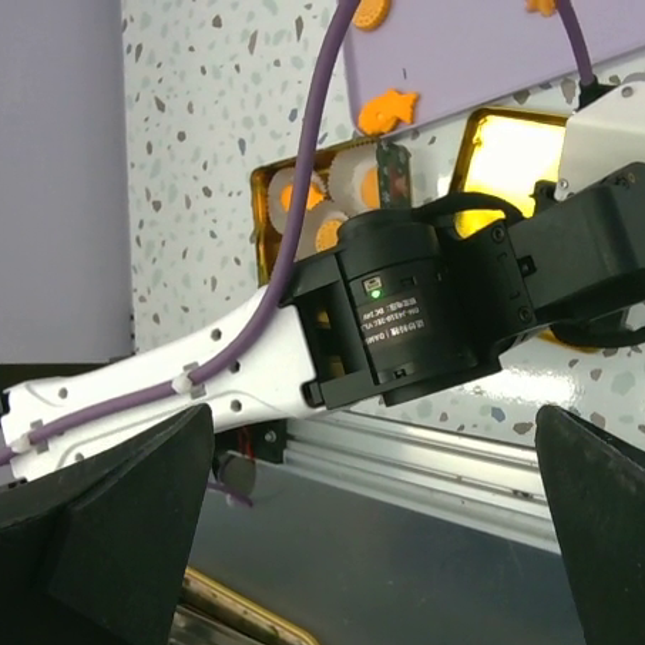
If you kept only the pixel columns with index above width / 2, would the part of the purple tray seen at (460, 53) still be visible?
Yes
Is the purple tray seen at (460, 53) closer to the image's left edge than to its right edge?
No
